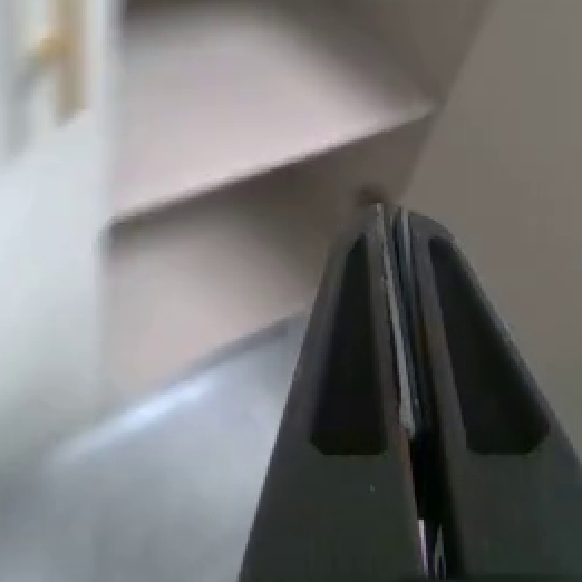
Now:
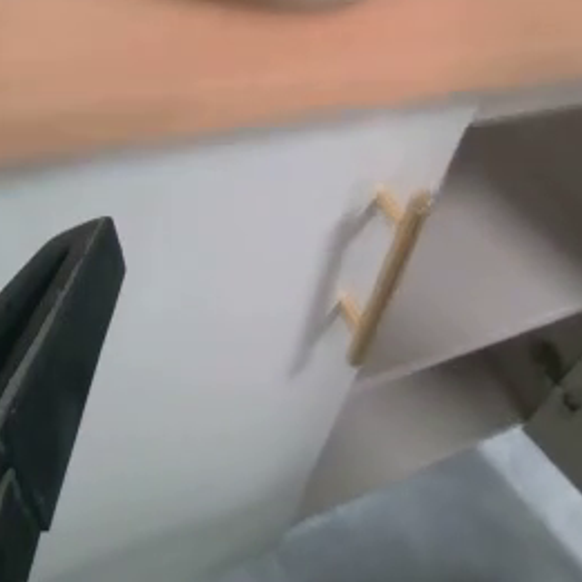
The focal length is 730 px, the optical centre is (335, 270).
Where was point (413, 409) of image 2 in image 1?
[237, 273]
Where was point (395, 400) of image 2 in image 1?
[217, 265]
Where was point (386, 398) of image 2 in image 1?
[207, 264]
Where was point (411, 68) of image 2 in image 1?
out of view
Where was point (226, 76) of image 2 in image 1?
out of view
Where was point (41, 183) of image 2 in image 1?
out of view
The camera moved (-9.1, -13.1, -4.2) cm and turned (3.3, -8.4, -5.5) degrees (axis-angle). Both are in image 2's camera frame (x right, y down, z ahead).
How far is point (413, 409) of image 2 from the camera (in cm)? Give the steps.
Match in image 1: (237, 273)
Lens distortion: small
With the camera's turn undone = (237, 273) rotated by (-3.3, 8.4, 5.5) degrees = (343, 311)
Shift in y = 311 - 409 = -98 px
Pixels from centre = 311 - 270 = 41 px
Depth = (focal length * move down - pixels from centre * move ahead) / shift = (730 * (-13.1) - 41 * (-4.2)) / (-98) = (-9563 - (-172.2)) / (-98) = -9390.8 / (-98) = 95.8 cm
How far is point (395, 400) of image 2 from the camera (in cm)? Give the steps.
Match in image 1: (217, 265)
Lens distortion: small
With the camera's turn undone = (217, 265) rotated by (-3.3, 8.4, 5.5) degrees = (324, 301)
Shift in y = 301 - 400 = -99 px
Pixels from centre = 301 - 270 = 31 px
Depth = (focal length * move down - pixels from centre * move ahead) / shift = (730 * (-13.1) - 31 * (-4.2)) / (-99) = (-9563 - (-130.2)) / (-99) = -9432.8 / (-99) = 95.3 cm
